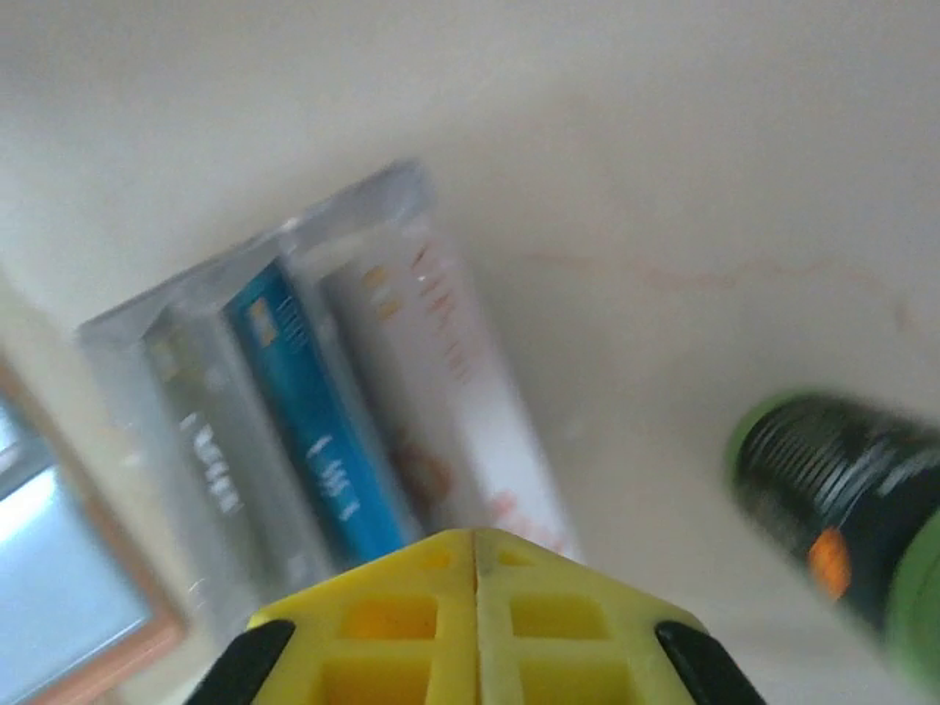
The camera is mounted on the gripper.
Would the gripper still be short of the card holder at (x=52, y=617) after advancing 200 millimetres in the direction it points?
no
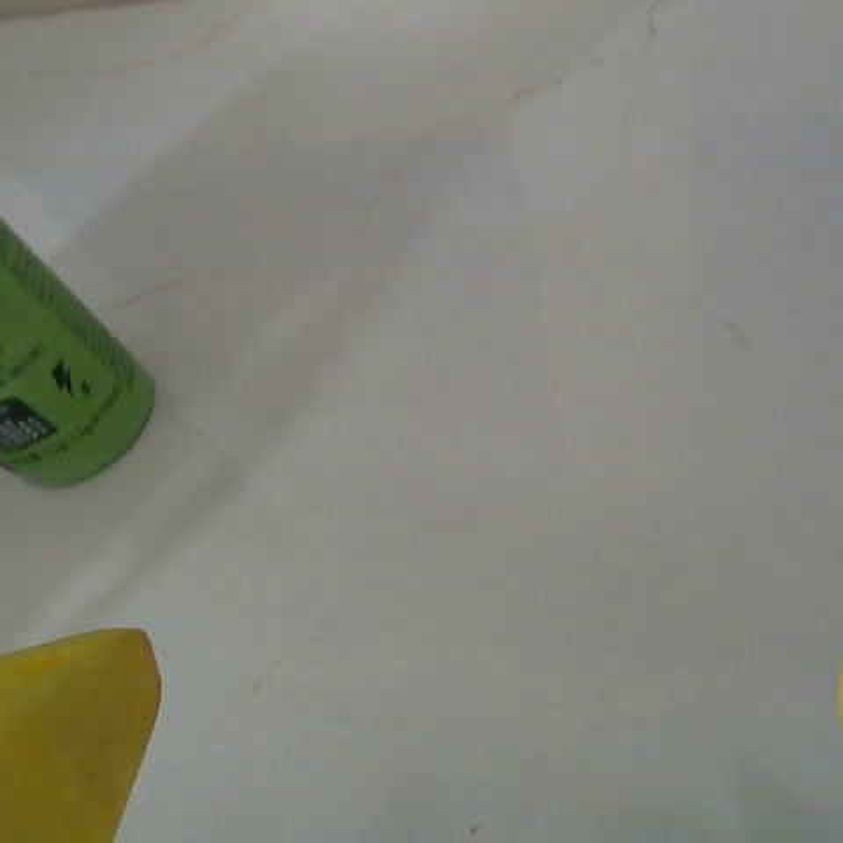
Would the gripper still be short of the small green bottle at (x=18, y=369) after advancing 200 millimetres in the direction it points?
no
